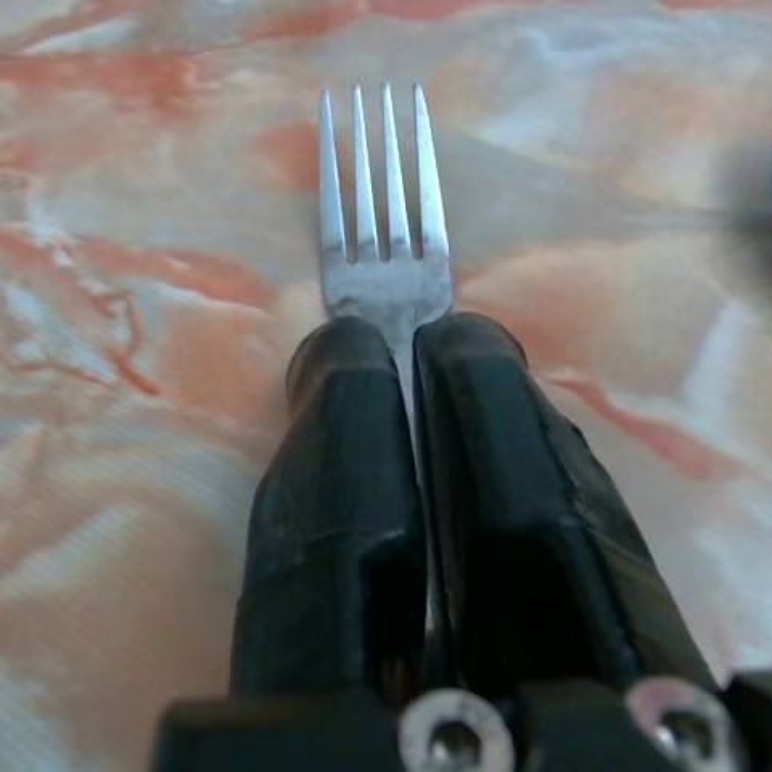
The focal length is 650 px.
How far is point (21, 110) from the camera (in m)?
0.17
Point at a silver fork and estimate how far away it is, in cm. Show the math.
Position in the image: (396, 288)
Opposite edges: (322, 283), (450, 280)
Apparent size = sqrt((450 - 322)**2 + (283 - 280)**2) = 128 px
Actual size ~ 2.5 cm
Distance = focal length * actual size / apparent size = 650 * 2.5 / 128 = 12.7 cm
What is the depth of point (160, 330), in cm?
11.9
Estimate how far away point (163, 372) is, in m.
0.11
